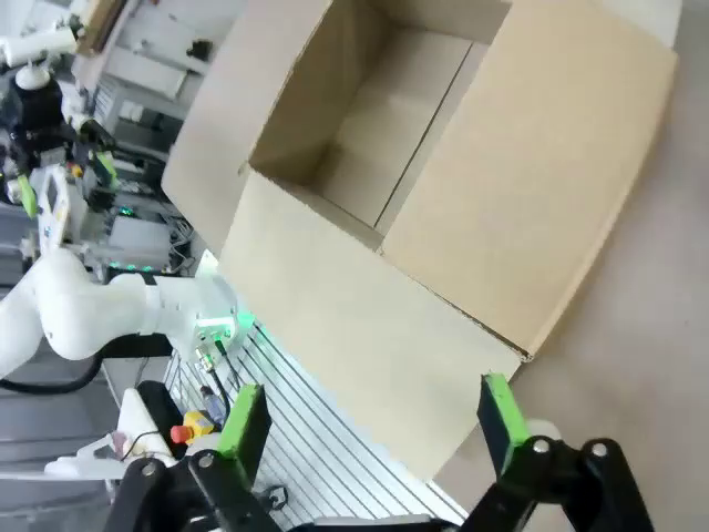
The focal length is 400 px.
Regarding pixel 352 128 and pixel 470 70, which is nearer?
pixel 470 70

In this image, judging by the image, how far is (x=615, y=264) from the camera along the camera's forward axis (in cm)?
29.5

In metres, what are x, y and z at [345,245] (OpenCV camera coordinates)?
(-0.009, -0.027, 0.343)

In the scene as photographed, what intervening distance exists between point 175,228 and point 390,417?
2.252 m

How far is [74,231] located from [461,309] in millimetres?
2259

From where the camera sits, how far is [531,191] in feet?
0.758

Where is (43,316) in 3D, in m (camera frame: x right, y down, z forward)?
(-0.469, 0.060, 0.474)

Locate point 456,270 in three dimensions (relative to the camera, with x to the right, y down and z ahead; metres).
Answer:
(0.065, -0.004, 0.253)

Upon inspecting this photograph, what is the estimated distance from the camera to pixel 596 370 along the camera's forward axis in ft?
0.975

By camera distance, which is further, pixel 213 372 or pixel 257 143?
pixel 213 372

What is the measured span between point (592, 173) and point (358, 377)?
0.238 meters

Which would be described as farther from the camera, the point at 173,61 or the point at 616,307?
the point at 173,61

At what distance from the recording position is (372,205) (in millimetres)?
441

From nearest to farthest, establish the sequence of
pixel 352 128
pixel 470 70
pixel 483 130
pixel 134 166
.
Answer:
pixel 483 130
pixel 470 70
pixel 352 128
pixel 134 166

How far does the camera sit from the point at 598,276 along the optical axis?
30.4 centimetres

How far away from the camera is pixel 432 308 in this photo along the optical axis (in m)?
0.291

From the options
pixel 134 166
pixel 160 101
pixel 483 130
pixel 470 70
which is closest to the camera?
pixel 483 130

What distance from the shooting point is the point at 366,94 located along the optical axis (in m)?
0.460

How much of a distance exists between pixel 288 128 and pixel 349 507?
58.2 cm

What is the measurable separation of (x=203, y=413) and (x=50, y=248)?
5.378ft

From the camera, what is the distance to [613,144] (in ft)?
0.679

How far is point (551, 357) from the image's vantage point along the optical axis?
32.3 cm

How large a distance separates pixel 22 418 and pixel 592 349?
3.809 metres
